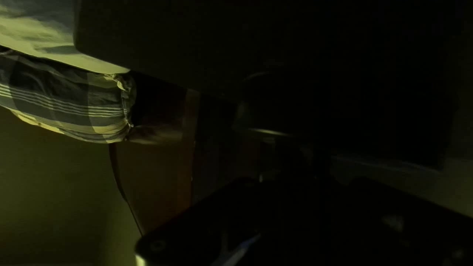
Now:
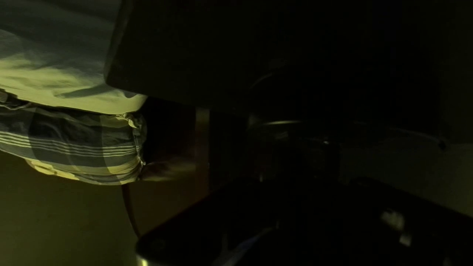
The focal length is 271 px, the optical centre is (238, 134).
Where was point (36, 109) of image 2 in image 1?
[18, 58]
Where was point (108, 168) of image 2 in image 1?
[93, 128]
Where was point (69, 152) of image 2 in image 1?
[53, 107]
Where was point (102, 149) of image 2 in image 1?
[88, 108]
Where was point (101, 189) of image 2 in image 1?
[88, 143]
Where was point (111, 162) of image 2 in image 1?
[96, 122]
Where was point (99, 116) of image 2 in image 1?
[87, 73]
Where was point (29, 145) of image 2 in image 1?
[10, 95]
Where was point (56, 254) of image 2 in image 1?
[39, 201]
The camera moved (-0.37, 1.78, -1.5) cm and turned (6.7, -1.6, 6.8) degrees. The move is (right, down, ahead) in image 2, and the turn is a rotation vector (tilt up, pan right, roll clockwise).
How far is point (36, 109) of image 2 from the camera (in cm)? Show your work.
Match in image 1: (18, 58)
Lens distortion: small
Without the rotation = (18, 58) rotated by (-6.7, 1.6, -6.8) degrees = (29, 117)
Shift in y = 117 - 109 = 8 px, too small to triangulate
Depth by eye: about 61.3 cm
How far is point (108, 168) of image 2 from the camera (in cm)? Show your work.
Match in image 1: (93, 128)
Lens distortion: small
Without the rotation = (93, 128) rotated by (-6.7, 1.6, -6.8) degrees = (104, 176)
Shift in y = 176 - 168 = 8 px, too small to triangulate
Depth by eye: about 73.7 cm
